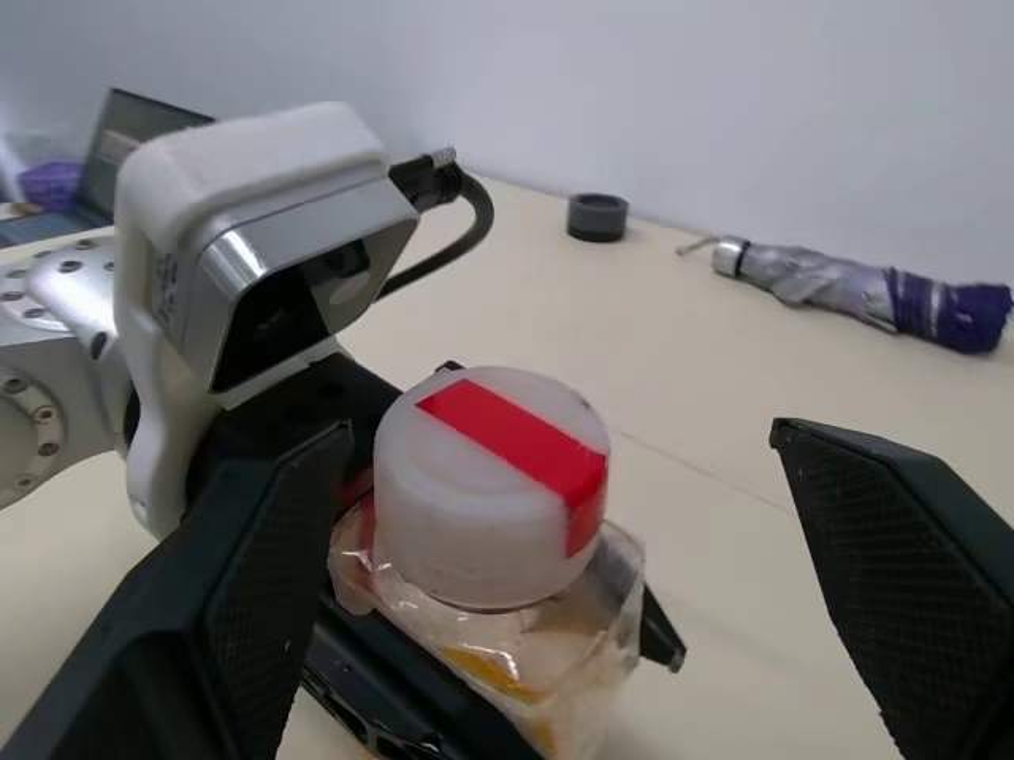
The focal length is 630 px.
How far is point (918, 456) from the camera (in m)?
0.076
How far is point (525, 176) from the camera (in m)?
0.799
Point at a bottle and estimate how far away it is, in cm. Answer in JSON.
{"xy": [484, 547], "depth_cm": 10.0}
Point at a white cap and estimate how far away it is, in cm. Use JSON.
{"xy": [491, 455], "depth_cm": 10.8}
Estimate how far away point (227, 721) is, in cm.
6.1
